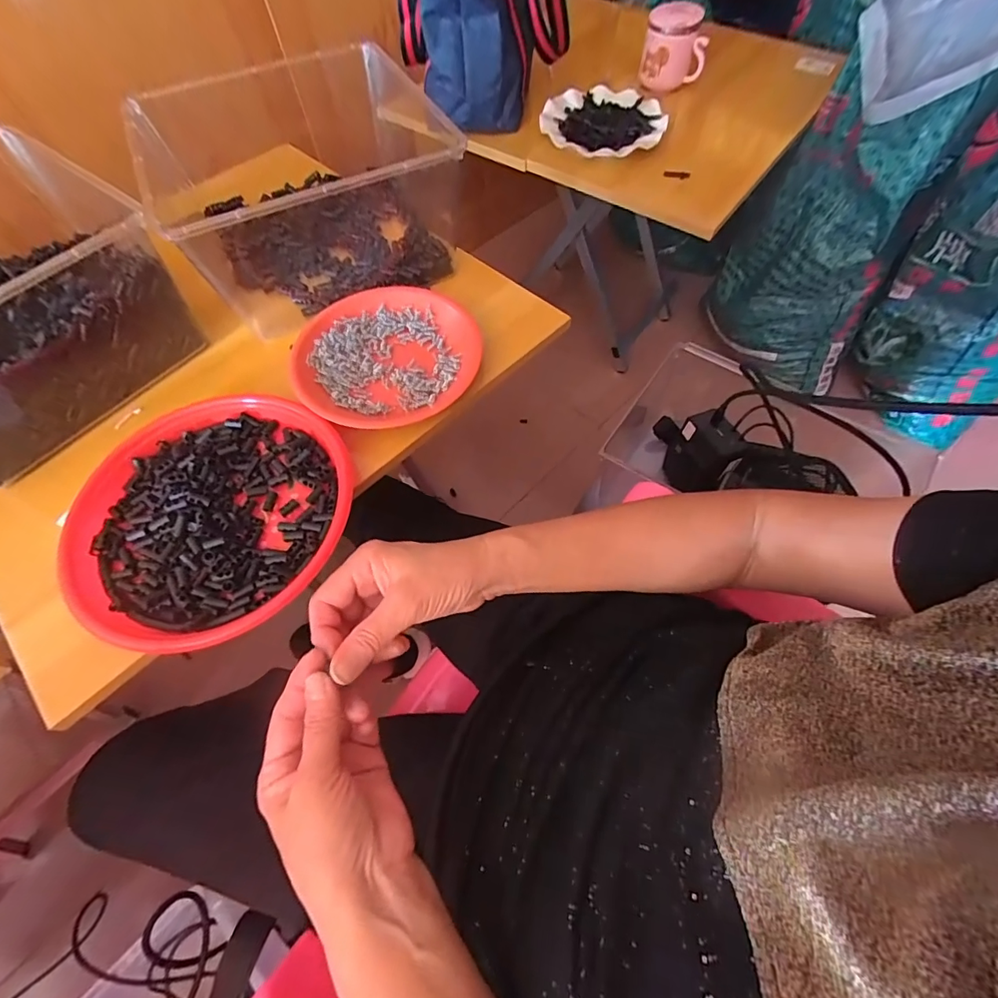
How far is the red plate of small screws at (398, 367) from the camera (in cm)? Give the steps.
Edge pixels: (291, 355), (483, 355)
Real span: about 20.9 cm
Span in pixels = 483 - 291 = 192 px
Focal length: about 450 px
Distance = focal length * real span / span in pixels = 450 * 20.9 / 192 = 49.0 cm
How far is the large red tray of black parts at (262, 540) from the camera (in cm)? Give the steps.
Edge pixels: (63, 522), (346, 520)
Real span: about 25.0 cm
Span in pixels = sqrt((346 - 63)^2 + (522 - 520)^2) = 283 px
Distance = focal length * real span / span in pixels = 450 * 25.0 / 283 = 39.8 cm
